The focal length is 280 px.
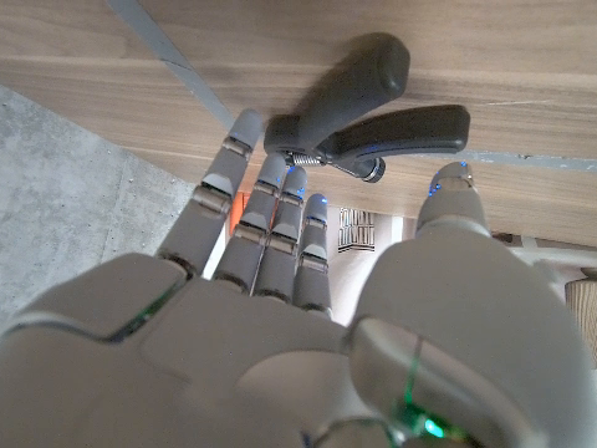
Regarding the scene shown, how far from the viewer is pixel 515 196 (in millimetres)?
273

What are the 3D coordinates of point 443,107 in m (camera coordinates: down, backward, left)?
(-0.061, -0.161, -0.083)

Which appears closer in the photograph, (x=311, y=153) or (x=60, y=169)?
(x=311, y=153)

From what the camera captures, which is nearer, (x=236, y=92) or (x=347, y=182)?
(x=236, y=92)

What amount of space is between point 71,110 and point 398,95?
12.94 inches

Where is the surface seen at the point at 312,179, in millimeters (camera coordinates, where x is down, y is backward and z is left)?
(-51, -354, -18)

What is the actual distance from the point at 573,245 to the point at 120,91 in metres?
0.582

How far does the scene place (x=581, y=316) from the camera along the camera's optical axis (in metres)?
0.391

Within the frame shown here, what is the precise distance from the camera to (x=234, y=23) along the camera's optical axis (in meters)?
0.134

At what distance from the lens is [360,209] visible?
1.534 feet

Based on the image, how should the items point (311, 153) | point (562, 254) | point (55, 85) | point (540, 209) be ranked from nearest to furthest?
point (311, 153), point (55, 85), point (540, 209), point (562, 254)

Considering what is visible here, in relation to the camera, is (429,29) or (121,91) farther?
(121,91)

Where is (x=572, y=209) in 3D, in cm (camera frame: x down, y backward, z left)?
(-1.3, -27.9, -27.4)

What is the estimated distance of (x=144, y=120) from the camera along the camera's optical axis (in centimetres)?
27.2

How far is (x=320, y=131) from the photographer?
0.579ft

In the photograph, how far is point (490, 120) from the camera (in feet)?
0.544

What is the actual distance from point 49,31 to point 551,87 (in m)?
0.275

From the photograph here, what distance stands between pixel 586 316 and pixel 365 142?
1.468 ft

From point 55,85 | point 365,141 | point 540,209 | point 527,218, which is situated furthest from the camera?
point 527,218

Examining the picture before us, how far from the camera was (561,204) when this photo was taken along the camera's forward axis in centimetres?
27.2

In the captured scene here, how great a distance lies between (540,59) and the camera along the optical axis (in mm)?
120

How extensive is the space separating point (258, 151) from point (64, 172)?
23.6cm

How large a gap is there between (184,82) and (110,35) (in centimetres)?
4.5
